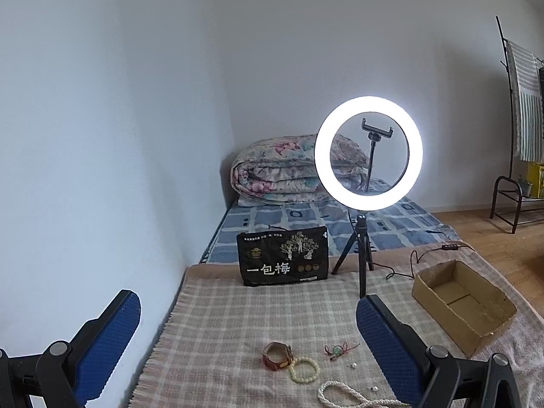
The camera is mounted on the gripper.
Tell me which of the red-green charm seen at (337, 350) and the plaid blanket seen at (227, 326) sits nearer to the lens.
The red-green charm

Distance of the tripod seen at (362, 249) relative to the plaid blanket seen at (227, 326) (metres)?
0.365 metres

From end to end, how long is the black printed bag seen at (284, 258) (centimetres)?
23.4 centimetres

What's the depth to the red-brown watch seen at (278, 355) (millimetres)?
453 millimetres

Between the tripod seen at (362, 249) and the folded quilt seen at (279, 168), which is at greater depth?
The folded quilt

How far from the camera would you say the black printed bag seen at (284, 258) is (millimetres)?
661 millimetres

